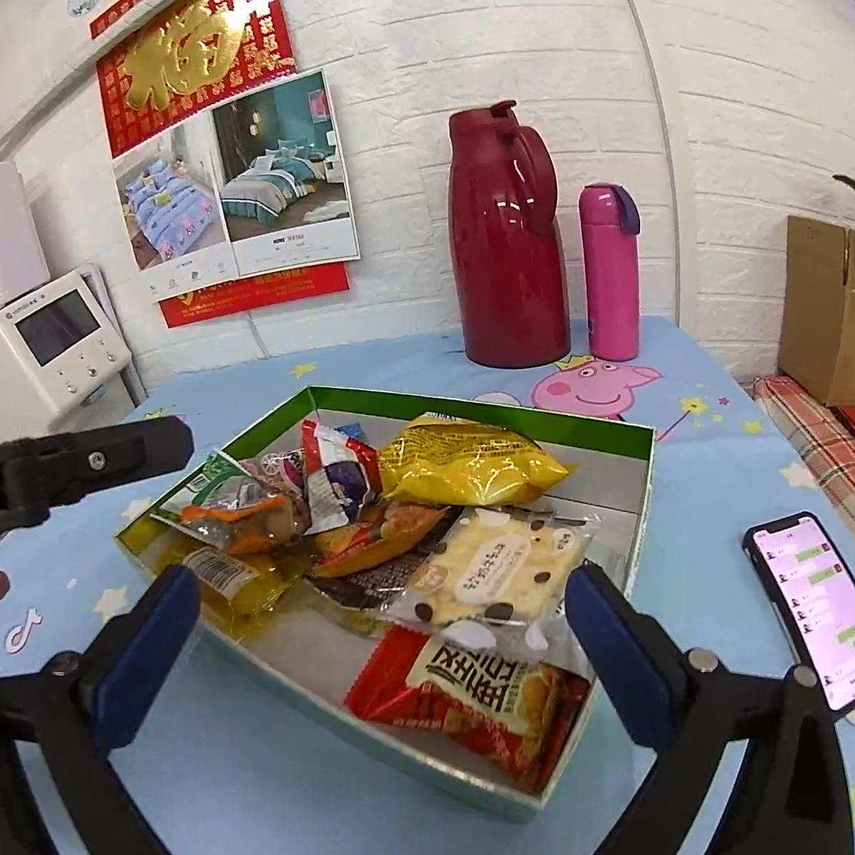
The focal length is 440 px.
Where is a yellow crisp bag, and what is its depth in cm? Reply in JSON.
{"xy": [471, 467], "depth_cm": 20.8}
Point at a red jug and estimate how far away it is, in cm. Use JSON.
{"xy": [507, 239], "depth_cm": 41.0}
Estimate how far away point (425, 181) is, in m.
0.497
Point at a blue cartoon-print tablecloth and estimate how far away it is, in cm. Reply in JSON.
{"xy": [286, 801], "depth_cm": 15.1}
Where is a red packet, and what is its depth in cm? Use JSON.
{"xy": [471, 695], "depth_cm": 14.9}
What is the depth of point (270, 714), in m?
0.196
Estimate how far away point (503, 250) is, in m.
0.418
